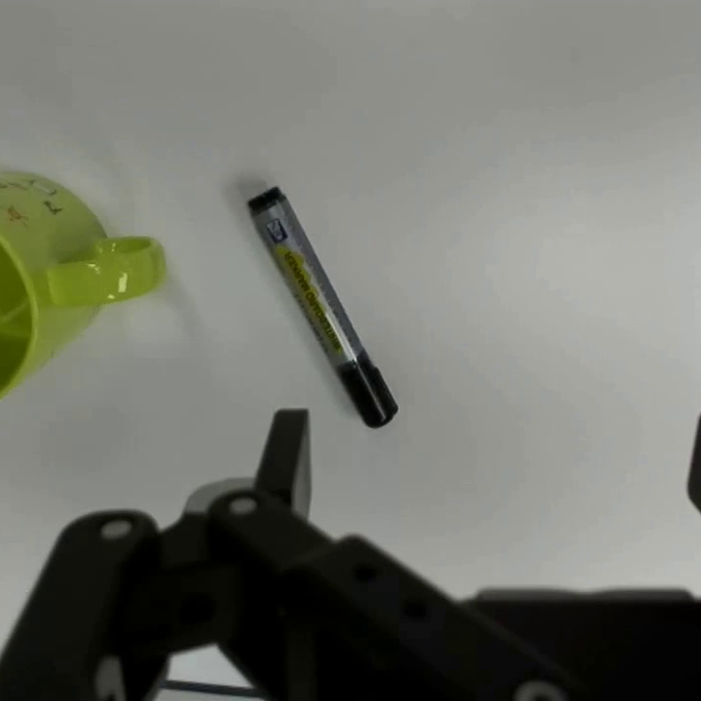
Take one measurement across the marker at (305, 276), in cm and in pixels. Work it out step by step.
True size ≈ 12.7 cm
Opposite edges: (261, 194), (384, 424)
Size in the image = √((384 − 261)² + (424 − 194)²) = 261 px
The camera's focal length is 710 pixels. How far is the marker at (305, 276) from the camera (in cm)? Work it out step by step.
Distance = focal length × true size / size in the image = 710 × 12.7 / 261 = 34.5 cm
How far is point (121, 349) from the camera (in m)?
0.360
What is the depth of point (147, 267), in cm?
28.9
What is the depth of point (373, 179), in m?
0.340
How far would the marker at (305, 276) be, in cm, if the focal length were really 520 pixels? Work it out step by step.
Distance = focal length × true size / size in the image = 520 × 12.7 / 261 = 25.3 cm
